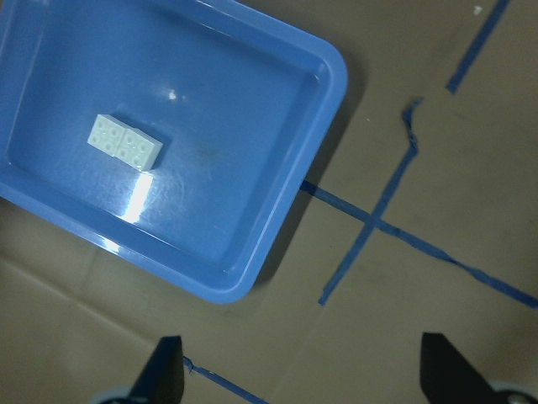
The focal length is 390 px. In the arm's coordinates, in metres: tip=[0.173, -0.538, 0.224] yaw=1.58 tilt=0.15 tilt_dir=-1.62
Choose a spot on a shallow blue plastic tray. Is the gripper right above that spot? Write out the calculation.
Shallow blue plastic tray: pixel (238, 90)
Going straight down, the gripper lands at: (319, 236)
Offset right in the picture ≈ -0.075 m
Offset up in the picture ≈ 0.144 m
Picture right, in the arm's axes = (cos(yaw), sin(yaw)) = (cos(1.58), sin(1.58)) = (-0.009, 1.000)
Picture up, in the arm's axes = (-sin(yaw), cos(yaw)) = (-1.000, -0.009)
Move = offset right × picture right + offset up × picture up = -0.075 × (-0.009, 1.000) + 0.144 × (-1.000, -0.009) = (-0.143, -0.076) m
Goal = tip + move = (0.173, -0.538) + (-0.143, -0.076) = (0.030, -0.614) m
Length of the move = √((-0.143)² + (-0.076)²) = 0.162 m
Lined up (within 0.02 m)? 0.162 ≥ 0.02, so no
